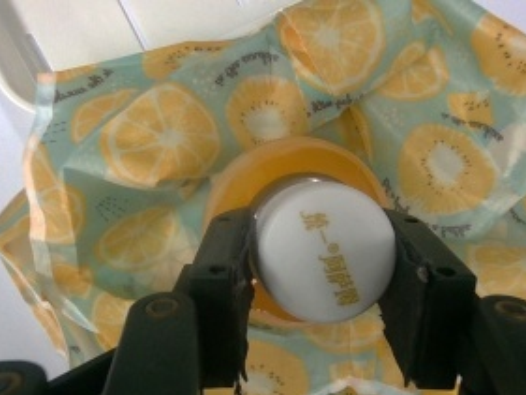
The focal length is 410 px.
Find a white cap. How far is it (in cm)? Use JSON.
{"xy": [324, 264], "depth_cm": 9.2}
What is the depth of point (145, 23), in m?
0.235
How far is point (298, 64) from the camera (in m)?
0.187
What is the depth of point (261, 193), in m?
0.123
